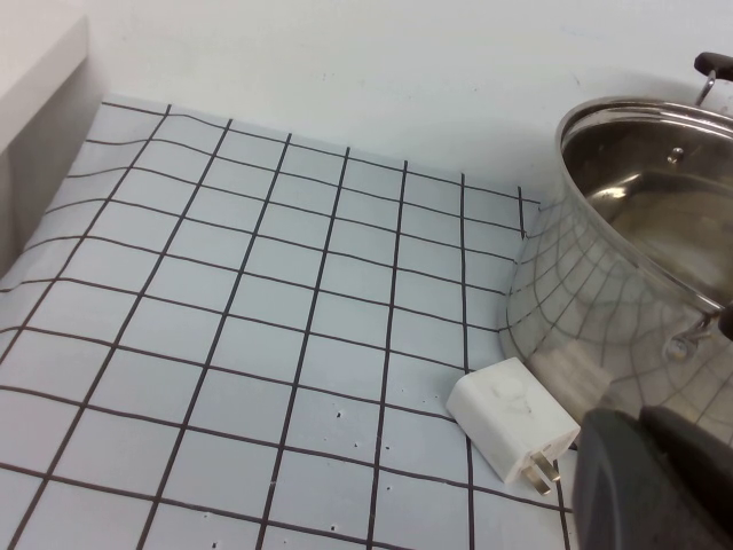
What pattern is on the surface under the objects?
a grid of dark lines
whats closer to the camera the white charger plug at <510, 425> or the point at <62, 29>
The white charger plug at <510, 425>
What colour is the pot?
silver
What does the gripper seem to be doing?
reaching for a charger plug
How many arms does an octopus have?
eight
